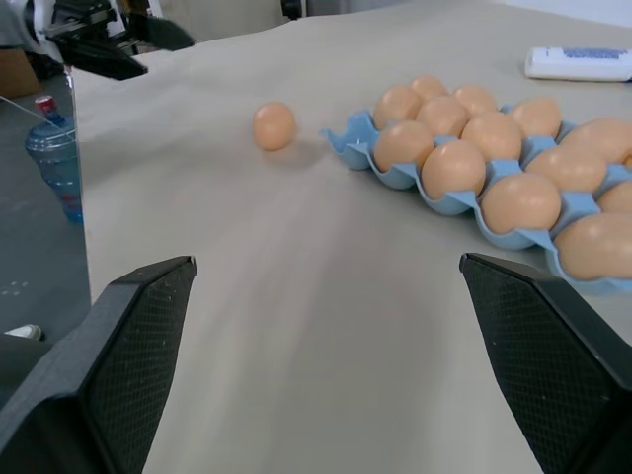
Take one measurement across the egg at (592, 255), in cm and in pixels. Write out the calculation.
True span ≈ 3.6 cm
Opposite edges: (592, 214), (592, 279)
Apparent span = 279 - 214 = 65 px
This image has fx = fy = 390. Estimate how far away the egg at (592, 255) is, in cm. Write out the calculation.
Distance from the camera = focal length × true span / apparent span = 390 × 3.6 / 65 = 21.6 cm
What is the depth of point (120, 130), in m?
0.424
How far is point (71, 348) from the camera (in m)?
0.061
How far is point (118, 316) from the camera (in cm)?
6.7
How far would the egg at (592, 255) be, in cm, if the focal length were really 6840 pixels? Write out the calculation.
Distance from the camera = focal length × true span / apparent span = 6840 × 3.6 / 65 = 378.8 cm
